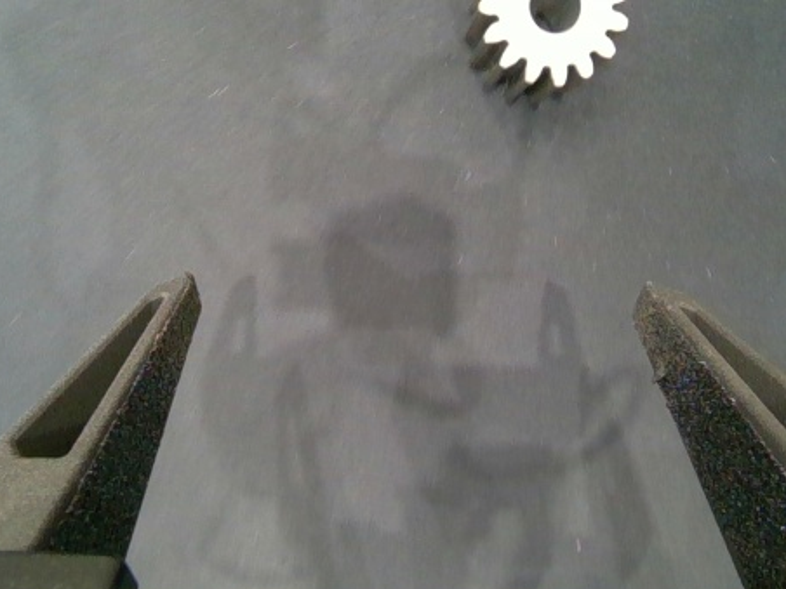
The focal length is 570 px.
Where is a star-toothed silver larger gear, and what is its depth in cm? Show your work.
Location: (531, 52)
Edges: (475, 52), (614, 52)
Span in pixels = 614 - 475 = 139 px
True span ≈ 4.0 cm
Distance = focal length × true span / span in pixels = 570 × 4.0 / 139 = 16.4 cm
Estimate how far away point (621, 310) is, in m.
0.196
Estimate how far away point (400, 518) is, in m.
0.206
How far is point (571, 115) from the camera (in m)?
0.186
